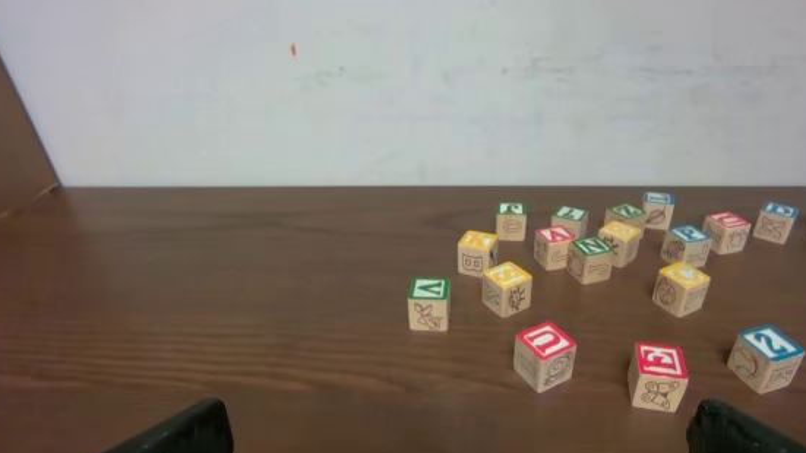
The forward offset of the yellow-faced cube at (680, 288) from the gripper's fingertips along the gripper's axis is 254 millimetres.
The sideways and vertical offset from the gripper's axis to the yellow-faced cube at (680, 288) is 177 millimetres right and 112 millimetres down.
